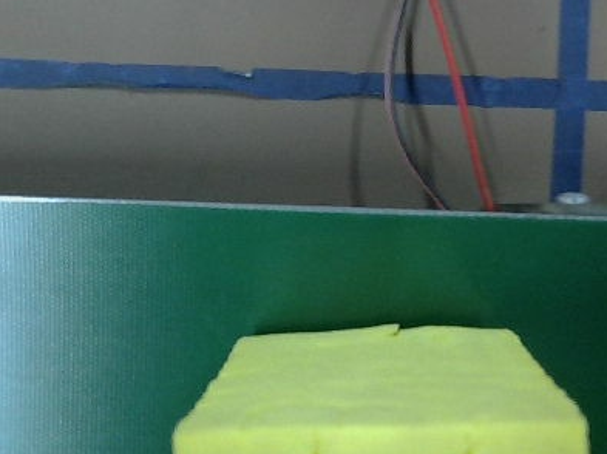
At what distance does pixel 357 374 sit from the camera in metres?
0.14

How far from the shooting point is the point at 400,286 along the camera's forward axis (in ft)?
0.55

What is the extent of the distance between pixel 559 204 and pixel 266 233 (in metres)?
0.12

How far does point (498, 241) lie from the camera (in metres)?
0.17

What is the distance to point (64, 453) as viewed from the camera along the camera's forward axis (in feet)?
0.56

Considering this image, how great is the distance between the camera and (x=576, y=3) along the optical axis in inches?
9.32

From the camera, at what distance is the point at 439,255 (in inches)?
6.57

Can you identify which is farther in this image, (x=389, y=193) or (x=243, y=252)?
(x=389, y=193)

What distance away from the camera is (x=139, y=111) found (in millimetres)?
242

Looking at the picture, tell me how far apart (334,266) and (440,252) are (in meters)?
0.03

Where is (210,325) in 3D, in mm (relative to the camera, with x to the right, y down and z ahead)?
(-22, 23, 172)

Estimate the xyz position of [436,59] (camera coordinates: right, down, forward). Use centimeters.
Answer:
(4.5, -5.6, 23.9)

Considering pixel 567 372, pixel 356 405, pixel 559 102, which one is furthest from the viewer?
pixel 559 102

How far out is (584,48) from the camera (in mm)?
237

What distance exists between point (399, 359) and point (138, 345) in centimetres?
6.4

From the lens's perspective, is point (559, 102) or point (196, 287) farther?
point (559, 102)

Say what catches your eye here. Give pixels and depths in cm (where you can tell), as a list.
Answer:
- green belt (291,300): 16.9 cm
- red wire (442,23)

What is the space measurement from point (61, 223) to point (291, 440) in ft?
0.28
